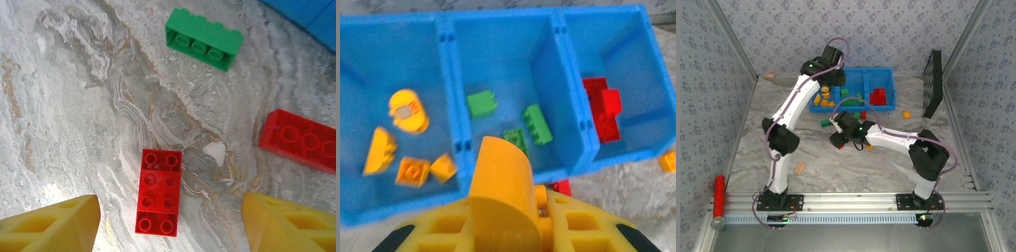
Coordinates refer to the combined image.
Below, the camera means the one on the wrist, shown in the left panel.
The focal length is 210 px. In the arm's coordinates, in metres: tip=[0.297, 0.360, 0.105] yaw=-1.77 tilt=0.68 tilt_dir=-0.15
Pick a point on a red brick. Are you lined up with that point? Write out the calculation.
Red brick: pixel (159, 198)
Spot straight below the gripper: (173, 192)
Error right in the picture ≈ -0.011 m
Error up in the picture ≈ -0.004 m
Picture right, in the arm's axes = (cos(yaw), sin(yaw)) = (cos(-1.77), sin(-1.77)) = (-0.198, -0.980)
Picture up, in the arm's axes = (-sin(yaw), cos(yaw)) = (0.980, -0.198)
Move = error right × picture right + error up × picture up = -0.011 × (-0.198, -0.980) + (-0.004) × (0.980, -0.198) = (-0.002, 0.012) m
New position = tip + move = (0.297, 0.360) + (-0.002, 0.012) = (0.295, 0.372) m
Length of the move = √((-0.002)² + 0.012²) = 0.012 m
Lined up (within 0.02 m)? 0.012 < 0.02, so yes
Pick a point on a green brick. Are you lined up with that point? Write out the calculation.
Green brick: pixel (203, 40)
Spot straight below the gripper: (173, 192)
Error right in the picture ≈ 0.027 m
Error up in the picture ≈ 0.119 m
Picture right, in the arm's axes = (cos(yaw), sin(yaw)) = (cos(-1.77), sin(-1.77)) = (-0.198, -0.980)
Picture up, in the arm's axes = (-sin(yaw), cos(yaw)) = (0.980, -0.198)
Move = error right × picture right + error up × picture up = 0.027 × (-0.198, -0.980) + 0.119 × (0.980, -0.198) = (0.111, -0.050) m
New position = tip + move = (0.297, 0.360) + (0.111, -0.050) = (0.408, 0.310) m
Length of the move = √(0.111² + (-0.050)²) = 0.122 m
Lined up (within 0.02 m)? 0.122 ≥ 0.02, so no
